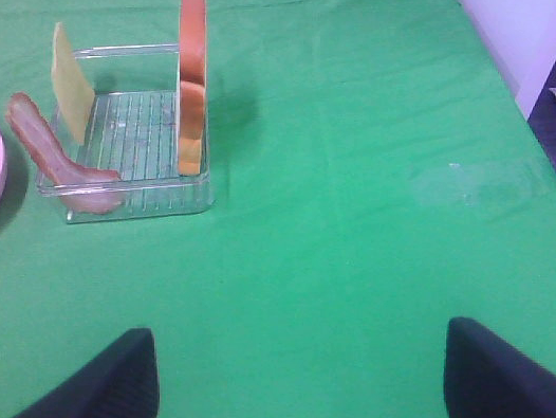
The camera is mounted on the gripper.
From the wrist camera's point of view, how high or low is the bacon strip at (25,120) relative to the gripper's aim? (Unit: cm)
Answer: 0.1 cm up.
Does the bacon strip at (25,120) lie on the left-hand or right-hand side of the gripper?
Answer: Left.
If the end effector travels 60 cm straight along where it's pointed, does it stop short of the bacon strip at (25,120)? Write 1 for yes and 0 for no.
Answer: 0
